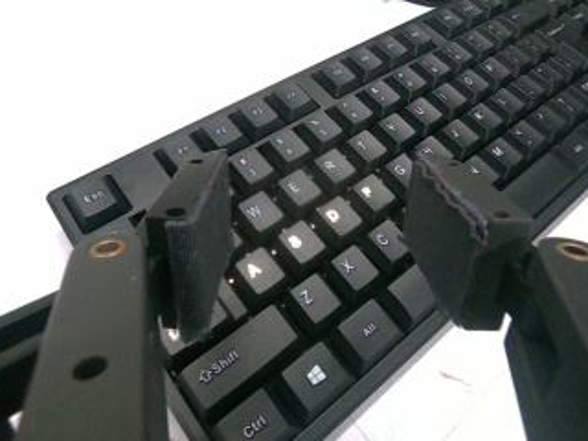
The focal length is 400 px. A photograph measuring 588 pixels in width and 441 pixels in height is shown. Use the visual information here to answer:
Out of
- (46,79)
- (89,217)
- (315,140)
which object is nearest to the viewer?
(89,217)

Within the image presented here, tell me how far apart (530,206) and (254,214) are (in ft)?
0.382

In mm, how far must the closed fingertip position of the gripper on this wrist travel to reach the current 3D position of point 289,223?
46

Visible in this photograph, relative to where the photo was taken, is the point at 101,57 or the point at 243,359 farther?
the point at 101,57

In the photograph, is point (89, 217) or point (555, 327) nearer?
point (555, 327)

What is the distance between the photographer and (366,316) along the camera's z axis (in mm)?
136

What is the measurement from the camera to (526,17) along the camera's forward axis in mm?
233

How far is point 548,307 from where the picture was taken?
68 mm

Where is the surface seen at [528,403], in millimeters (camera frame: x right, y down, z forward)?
(42, 33, 72)

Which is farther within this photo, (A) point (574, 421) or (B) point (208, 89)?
(B) point (208, 89)

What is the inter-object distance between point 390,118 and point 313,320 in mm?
100

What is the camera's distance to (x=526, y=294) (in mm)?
75

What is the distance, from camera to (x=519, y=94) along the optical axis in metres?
0.201

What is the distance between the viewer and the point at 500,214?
0.266ft

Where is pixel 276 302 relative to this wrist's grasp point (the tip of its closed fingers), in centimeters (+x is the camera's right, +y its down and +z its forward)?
(-1.0, 3.3, 3.1)

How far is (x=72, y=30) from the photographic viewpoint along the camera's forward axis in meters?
0.218

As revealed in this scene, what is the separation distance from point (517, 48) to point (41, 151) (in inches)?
9.75

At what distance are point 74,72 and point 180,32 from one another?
0.207 ft

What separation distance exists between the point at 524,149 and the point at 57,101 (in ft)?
0.730

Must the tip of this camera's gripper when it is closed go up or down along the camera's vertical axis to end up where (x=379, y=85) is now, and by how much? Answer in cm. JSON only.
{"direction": "up", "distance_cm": 6.0}

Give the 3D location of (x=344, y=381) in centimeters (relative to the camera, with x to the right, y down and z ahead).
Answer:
(1.6, 5.1, 12.6)

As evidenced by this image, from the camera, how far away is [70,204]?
0.478 feet

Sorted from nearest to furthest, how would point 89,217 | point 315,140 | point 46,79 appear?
point 89,217, point 315,140, point 46,79

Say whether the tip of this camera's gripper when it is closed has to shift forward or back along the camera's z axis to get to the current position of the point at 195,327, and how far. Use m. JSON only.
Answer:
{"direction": "back", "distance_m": 0.021}

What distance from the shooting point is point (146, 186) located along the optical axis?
0.154 metres

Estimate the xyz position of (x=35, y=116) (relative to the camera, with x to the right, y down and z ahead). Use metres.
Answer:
(-0.121, -0.049, 0.185)

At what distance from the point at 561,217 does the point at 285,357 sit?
0.148 metres
